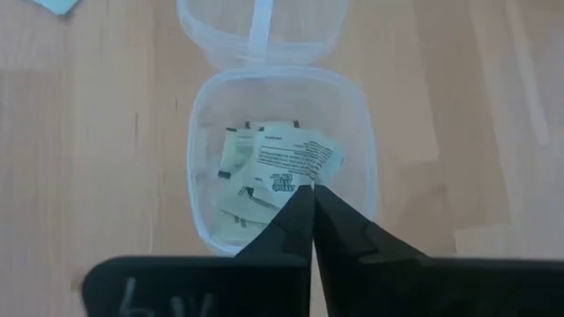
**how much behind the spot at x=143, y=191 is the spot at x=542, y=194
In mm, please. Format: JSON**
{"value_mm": 43}

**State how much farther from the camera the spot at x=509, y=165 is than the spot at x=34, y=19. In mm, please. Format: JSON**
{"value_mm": 34}

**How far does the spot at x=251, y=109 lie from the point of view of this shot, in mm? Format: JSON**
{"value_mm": 185}

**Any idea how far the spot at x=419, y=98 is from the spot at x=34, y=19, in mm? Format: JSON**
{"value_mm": 260}

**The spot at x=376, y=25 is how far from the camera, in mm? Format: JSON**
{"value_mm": 212}

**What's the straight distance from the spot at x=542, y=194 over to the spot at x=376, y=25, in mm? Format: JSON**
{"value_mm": 177}

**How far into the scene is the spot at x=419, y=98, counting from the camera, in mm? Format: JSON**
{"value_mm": 207}

